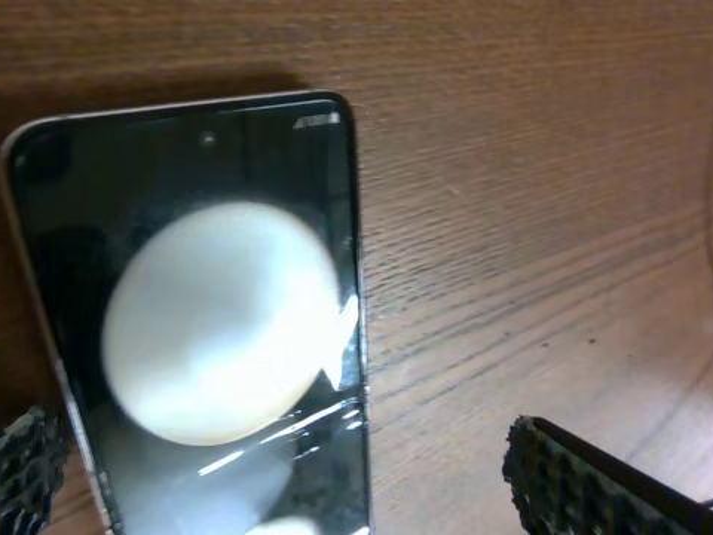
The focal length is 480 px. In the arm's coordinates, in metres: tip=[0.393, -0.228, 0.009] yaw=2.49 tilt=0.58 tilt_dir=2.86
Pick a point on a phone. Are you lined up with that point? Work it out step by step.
Phone: pixel (122, 173)
Where the gripper would land: (249, 400)
Offset right in the picture ≈ -0.023 m
Offset up in the picture ≈ 0.052 m
Picture right, in the arm's axes = (cos(yaw), sin(yaw)) = (cos(2.49), sin(2.49)) = (-0.795, 0.606)
Picture up, in the arm's axes = (-sin(yaw), cos(yaw)) = (-0.606, -0.795)
Move = offset right × picture right + offset up × picture up = -0.023 × (-0.795, 0.606) + 0.052 × (-0.606, -0.795) = (-0.013, -0.055) m
Target = tip + move = (0.393, -0.228) + (-0.013, -0.055) = (0.380, -0.283) m
Distance to move = √((-0.013)² + (-0.055)²) = 0.057 m
Lined up (within 0.02 m)? 0.057 ≥ 0.02, so no
